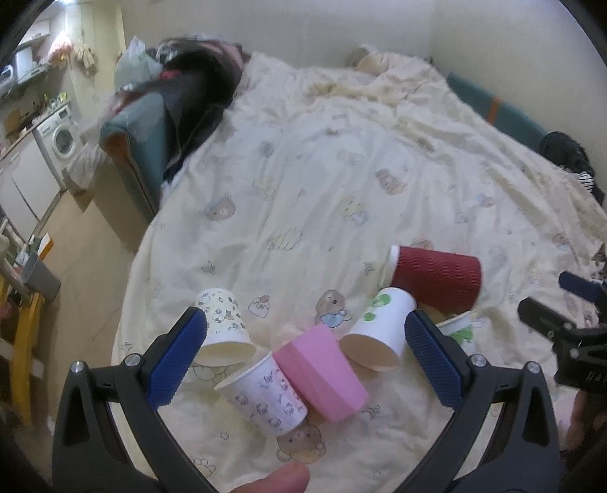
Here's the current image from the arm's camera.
<question>Now find how far the spot at pixel column 290, row 124 is from the spot at pixel column 211, row 113. (in inches)</question>
<answer>14.3</answer>
<question>distance from camera to the spot at pixel column 461, row 175, in inches?</question>
<answer>18.2</answer>
<question>Which is more close to camera, the spot at pixel column 406, row 354 or the spot at pixel column 211, row 113?</question>
<answer>spot at pixel column 406, row 354</answer>
<question>camera to the spot at pixel column 459, row 299 distance pls
(in inches)</question>
<answer>9.3</answer>
<question>What's the camera's distance to the spot at pixel column 203, row 177, in inches?</question>
<answer>15.4</answer>
<question>Depth to the spot at pixel column 290, row 124, please. (in inches)</question>
<answer>22.3</answer>
